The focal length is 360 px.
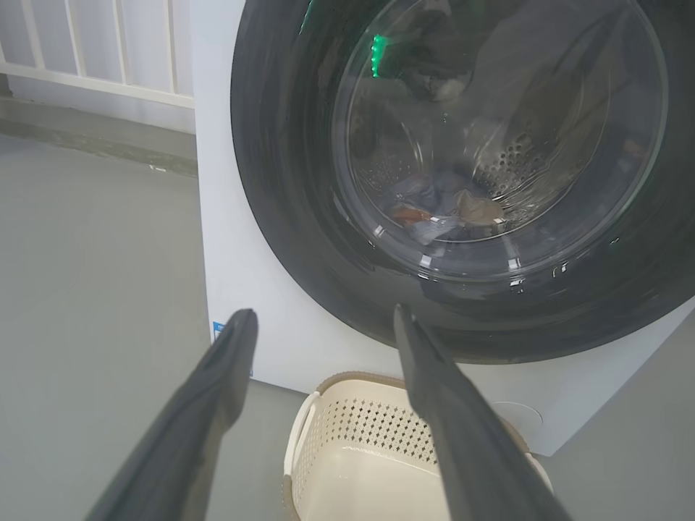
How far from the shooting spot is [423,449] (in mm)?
550

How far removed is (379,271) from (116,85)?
1297 millimetres

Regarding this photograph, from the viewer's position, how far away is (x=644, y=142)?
315 mm

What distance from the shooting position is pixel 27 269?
0.750m

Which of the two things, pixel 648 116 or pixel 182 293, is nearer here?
pixel 648 116

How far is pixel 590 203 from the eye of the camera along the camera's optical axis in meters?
0.361

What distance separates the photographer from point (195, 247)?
93.5 centimetres

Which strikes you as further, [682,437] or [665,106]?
[682,437]

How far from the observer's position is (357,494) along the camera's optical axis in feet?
1.656

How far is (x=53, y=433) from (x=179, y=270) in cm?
43.6

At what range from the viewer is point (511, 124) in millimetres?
349

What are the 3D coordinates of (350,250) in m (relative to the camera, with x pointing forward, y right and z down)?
(0.416, 0.004, -0.011)

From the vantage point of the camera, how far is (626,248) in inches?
13.63

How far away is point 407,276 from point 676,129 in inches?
10.72

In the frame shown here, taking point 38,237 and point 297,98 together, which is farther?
point 38,237

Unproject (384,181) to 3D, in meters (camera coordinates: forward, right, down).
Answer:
(0.406, 0.042, -0.088)

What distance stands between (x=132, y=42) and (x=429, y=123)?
1.226 m
